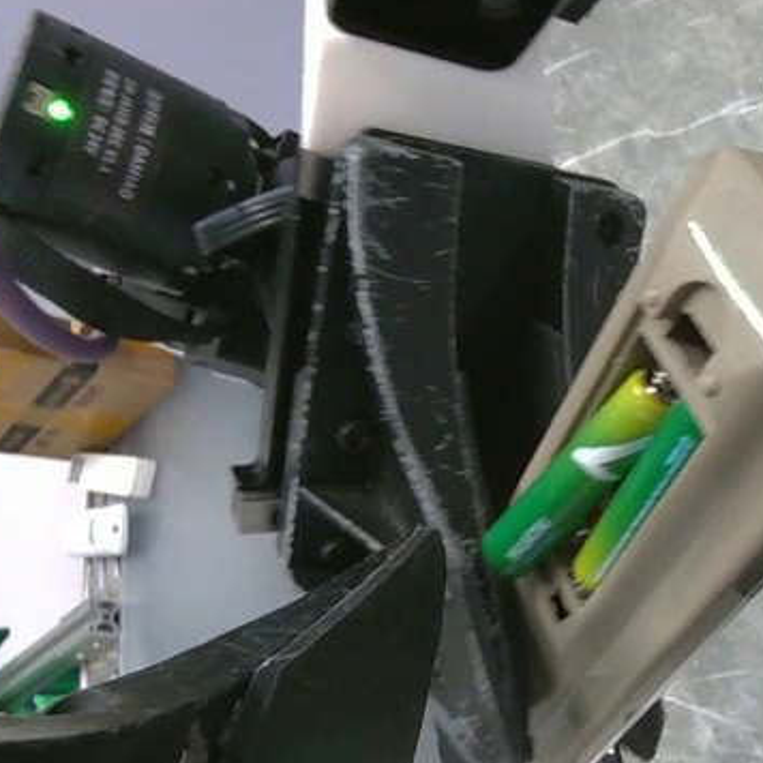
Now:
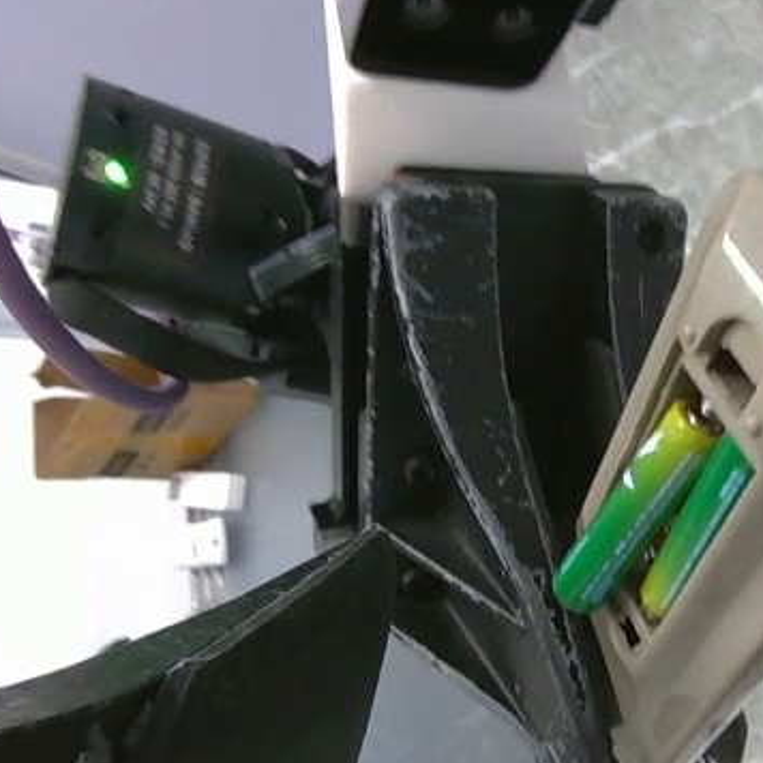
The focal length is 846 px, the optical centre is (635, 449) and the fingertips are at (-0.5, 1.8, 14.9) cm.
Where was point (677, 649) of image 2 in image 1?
[606, 621]
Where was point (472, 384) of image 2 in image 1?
[420, 348]
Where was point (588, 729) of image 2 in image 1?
[506, 704]
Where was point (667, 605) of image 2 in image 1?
[600, 577]
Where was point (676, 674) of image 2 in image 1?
[602, 648]
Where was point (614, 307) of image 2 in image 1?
[567, 292]
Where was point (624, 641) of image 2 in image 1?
[552, 614]
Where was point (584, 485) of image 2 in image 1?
[526, 461]
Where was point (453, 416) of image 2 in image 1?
[398, 377]
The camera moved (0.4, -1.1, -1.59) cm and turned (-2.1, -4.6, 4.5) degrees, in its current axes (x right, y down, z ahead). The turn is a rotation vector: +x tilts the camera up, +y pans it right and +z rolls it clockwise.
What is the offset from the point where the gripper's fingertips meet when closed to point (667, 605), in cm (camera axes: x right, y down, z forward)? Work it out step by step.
Match in image 1: (600, 577)
Lens distortion: small
With the camera's turn undone = (600, 577) rotated by (2.1, 4.6, -4.5) degrees = (677, 545)
Parallax in y = 545 - 605 = -60 px
Pixels from centre = 545 - 449 = 96 px
Depth = (focal length · move down - pixels from centre · move ahead) / parallax = (846 · (-1.1) - 96 · (-1.59)) / (-60) = (-930.6 - (-152.64)) / (-60) = -777.96 / (-60) = 13.0 cm
Right of the camera = (x - centre x) · depth / focal length = (667 - 635) · 13.0 / 846 = 0.5 cm
Down from the camera = (y - centre y) · depth / focal length = (605 - 449) · 13.0 / 846 = 2.4 cm
Offset = (right, down, depth) - fingertips = (0.5, 2.4, 13.0) - (-0.5, 1.8, 14.9) = (1.0, 0.6, -1.9) cm
Would the fingertips close on that exact spot? maybe
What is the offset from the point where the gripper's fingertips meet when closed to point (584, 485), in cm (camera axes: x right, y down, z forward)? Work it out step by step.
Match in image 1: (526, 461)
Lens distortion: small
With the camera's turn undone = (526, 461) rotated by (2.1, 4.6, -4.5) degrees = (594, 436)
Parallax in y = 436 - 485 = -49 px
Pixels from centre = 436 - 449 = -13 px
Depth = (focal length · move down - pixels from centre · move ahead) / parallax = (846 · (-1.1) - (-13) · (-1.59)) / (-49) = (-930.6 - 20.67) / (-49) = -951.27 / (-49) = 19.4 cm
Right of the camera = (x - centre x) · depth / focal length = (584 - 635) · 19.4 / 846 = -1.2 cm
Down from the camera = (y - centre y) · depth / focal length = (485 - 449) · 19.4 / 846 = 0.8 cm
Offset = (right, down, depth) - fingertips = (-1.2, 0.8, 19.4) - (-0.5, 1.8, 14.9) = (-0.7, -1.0, 4.5) cm
Would the fingertips close on that exact spot? no
